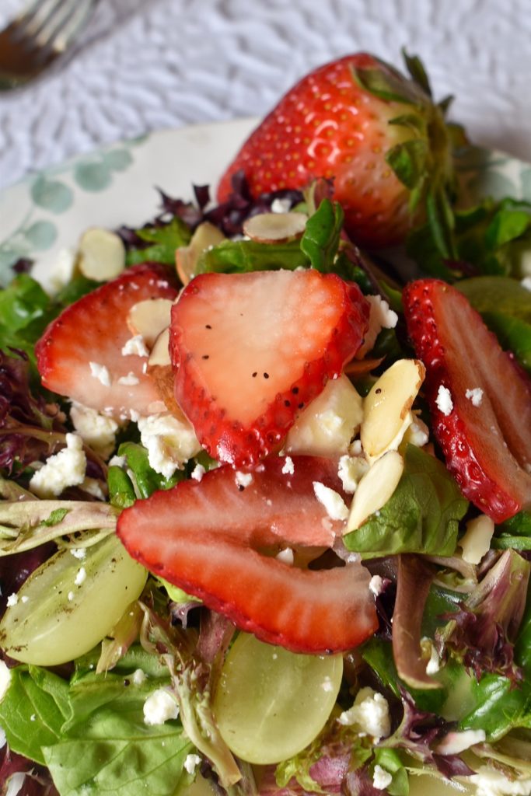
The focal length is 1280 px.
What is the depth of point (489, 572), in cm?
17.3
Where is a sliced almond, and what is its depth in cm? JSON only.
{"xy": [390, 406], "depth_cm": 17.1}
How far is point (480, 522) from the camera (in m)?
0.17
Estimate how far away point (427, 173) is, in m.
0.21
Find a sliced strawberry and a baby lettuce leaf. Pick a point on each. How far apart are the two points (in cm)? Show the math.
Sliced strawberry: pixel (235, 559), depth ≈ 16.8 cm
Baby lettuce leaf: pixel (413, 513), depth ≈ 16.6 cm
Offset across the image ≈ 2.4 cm
Depth offset = 16.8 − 16.6 = 0.2 cm
Straight-line distance = √(offset across the image² + depth offset²) = √(2.4² + 0.2²) = 2.4 cm
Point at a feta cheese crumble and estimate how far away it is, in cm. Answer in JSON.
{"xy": [167, 441], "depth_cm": 17.7}
